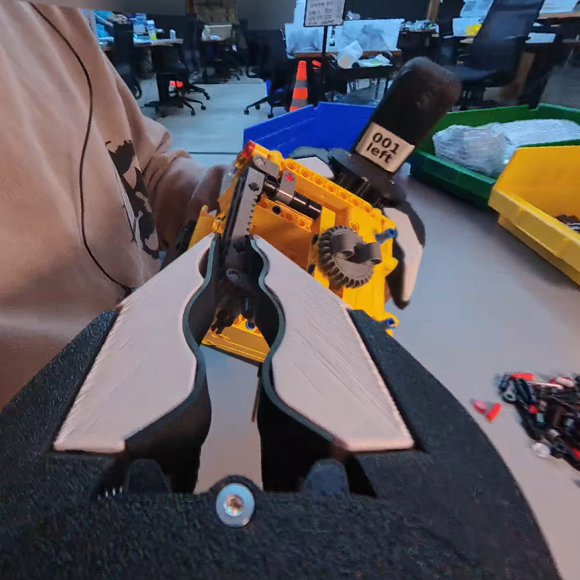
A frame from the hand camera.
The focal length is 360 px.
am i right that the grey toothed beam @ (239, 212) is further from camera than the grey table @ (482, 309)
No
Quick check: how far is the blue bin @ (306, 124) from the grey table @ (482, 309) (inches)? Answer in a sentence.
The grey table @ (482, 309) lies at a distance from the blue bin @ (306, 124) of about 20.6 in.
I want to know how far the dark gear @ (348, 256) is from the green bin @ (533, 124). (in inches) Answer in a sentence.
The direct distance between the dark gear @ (348, 256) and the green bin @ (533, 124) works out to 27.0 in.
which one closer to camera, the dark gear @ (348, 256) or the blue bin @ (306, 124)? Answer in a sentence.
Of the blue bin @ (306, 124) and the dark gear @ (348, 256), the one nearer the lens is the dark gear.
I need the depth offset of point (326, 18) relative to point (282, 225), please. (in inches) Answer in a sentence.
Seen from the camera, point (326, 18) lies further off than point (282, 225) by about 72.2 in.
